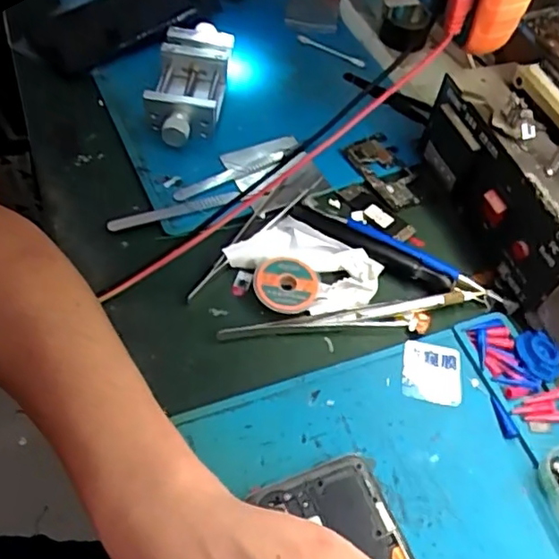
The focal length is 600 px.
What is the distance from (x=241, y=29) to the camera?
1.878 ft

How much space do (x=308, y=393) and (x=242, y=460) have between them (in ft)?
0.188

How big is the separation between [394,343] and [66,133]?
0.990 ft

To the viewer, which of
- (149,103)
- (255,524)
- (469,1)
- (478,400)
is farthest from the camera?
(149,103)

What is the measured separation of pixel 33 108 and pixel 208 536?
0.385 m

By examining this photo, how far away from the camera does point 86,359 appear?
30.0cm

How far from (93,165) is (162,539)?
0.301m

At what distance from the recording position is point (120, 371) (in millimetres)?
308

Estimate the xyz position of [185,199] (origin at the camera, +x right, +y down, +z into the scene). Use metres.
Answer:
(-0.069, -0.059, 0.441)

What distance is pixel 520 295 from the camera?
0.402 metres

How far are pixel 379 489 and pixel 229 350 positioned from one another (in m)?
0.123

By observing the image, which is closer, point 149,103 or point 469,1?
point 469,1

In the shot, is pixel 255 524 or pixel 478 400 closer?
pixel 255 524

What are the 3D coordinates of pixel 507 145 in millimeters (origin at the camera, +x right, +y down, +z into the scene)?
(148, -87, 389)

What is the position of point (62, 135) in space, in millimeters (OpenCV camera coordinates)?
(-172, -114, 473)

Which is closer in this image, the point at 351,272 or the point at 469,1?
the point at 469,1

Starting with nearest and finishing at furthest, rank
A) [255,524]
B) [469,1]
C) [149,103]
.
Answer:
[255,524], [469,1], [149,103]

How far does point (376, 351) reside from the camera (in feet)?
1.269

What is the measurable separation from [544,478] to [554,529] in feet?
0.090

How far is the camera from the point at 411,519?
0.330m

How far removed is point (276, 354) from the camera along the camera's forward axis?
380 millimetres

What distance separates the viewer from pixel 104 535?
26.5 centimetres

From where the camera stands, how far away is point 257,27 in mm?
570
